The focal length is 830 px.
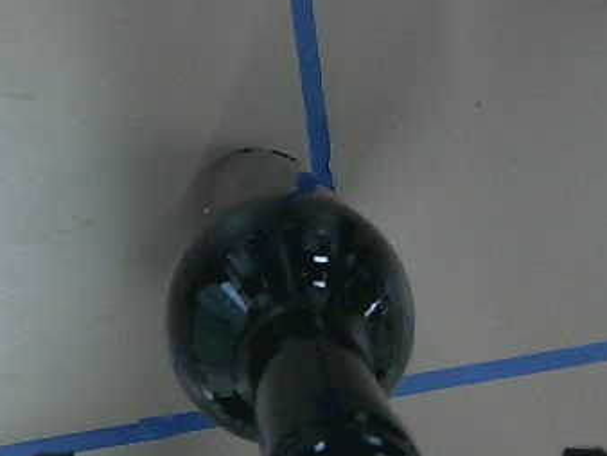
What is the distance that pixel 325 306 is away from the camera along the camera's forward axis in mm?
207

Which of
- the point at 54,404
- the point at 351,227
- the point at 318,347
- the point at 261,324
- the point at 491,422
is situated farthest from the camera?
the point at 491,422

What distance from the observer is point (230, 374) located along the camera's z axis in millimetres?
213

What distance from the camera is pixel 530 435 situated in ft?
1.409

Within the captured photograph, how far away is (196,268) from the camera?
227 mm

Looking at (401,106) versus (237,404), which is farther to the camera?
(401,106)

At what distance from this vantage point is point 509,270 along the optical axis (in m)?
0.409

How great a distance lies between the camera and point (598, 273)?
1.361 ft

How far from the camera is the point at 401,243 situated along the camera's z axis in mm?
399

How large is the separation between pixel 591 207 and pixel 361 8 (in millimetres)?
147

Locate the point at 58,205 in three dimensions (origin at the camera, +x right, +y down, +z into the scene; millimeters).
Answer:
(-112, -10, 374)

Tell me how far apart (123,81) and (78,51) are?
0.024 metres

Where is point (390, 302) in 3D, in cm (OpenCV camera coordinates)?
(2.3, 2.0, 22.9)

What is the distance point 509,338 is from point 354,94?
0.468ft

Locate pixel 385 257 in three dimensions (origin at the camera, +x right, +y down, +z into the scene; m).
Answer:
(0.023, 0.008, 0.236)

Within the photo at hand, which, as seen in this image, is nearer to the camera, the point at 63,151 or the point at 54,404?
the point at 63,151

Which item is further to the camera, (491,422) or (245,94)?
(491,422)

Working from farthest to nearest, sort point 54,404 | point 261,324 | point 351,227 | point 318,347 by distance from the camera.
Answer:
point 54,404, point 351,227, point 261,324, point 318,347

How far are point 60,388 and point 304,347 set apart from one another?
244 mm

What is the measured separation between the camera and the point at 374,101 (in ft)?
1.253

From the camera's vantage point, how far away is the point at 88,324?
38.8 centimetres

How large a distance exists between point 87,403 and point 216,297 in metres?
0.205
